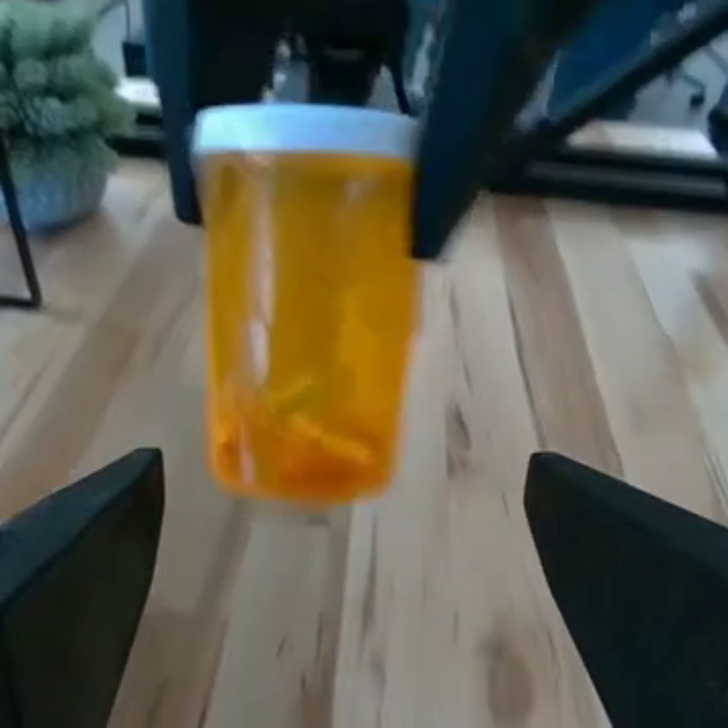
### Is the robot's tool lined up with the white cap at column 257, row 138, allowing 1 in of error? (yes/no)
No.

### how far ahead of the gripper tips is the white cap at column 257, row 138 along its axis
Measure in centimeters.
About 1.0 cm.

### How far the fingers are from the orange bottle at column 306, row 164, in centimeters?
About 5.2 cm.

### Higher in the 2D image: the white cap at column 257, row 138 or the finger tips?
The white cap at column 257, row 138.

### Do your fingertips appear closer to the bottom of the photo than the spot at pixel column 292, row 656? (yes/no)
No.

